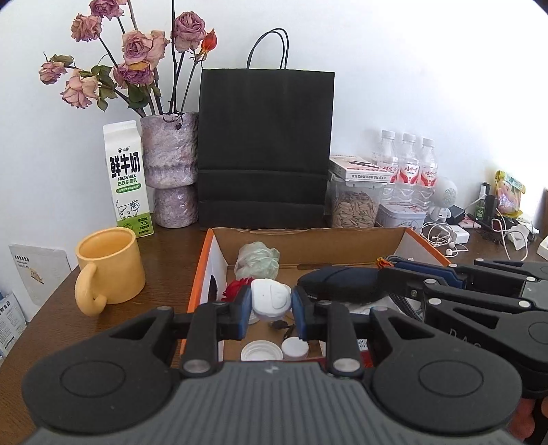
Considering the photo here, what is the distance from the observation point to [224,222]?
518 mm

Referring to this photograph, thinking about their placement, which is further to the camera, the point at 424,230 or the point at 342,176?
the point at 424,230

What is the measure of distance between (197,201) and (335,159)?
1.009 ft

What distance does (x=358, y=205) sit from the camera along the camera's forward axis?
0.50 metres

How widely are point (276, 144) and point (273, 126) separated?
0.04 metres

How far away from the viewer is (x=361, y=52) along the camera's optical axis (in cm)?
47.3

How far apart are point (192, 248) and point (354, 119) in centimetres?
45.6

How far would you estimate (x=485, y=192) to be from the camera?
0.58 metres

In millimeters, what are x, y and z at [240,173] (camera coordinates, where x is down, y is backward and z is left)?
(-107, -480, 62)

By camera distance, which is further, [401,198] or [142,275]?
[401,198]

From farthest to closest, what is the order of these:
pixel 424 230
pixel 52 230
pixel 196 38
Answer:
pixel 52 230, pixel 424 230, pixel 196 38

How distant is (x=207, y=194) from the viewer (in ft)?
1.63

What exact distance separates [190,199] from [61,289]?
1.053 feet

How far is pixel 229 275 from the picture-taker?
1.235 ft

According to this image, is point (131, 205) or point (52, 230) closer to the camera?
point (131, 205)

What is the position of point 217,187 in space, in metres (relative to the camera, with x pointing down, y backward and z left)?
(-0.082, -0.490, 0.108)

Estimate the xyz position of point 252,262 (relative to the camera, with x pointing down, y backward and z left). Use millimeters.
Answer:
(44, -338, 27)

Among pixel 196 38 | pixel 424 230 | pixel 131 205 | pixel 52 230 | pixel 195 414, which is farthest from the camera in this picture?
pixel 52 230

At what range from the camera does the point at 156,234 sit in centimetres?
49.5

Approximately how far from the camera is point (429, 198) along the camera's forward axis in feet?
1.90

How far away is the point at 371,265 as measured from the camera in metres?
0.41

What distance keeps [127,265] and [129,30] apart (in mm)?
565

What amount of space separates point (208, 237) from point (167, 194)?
22.0 cm
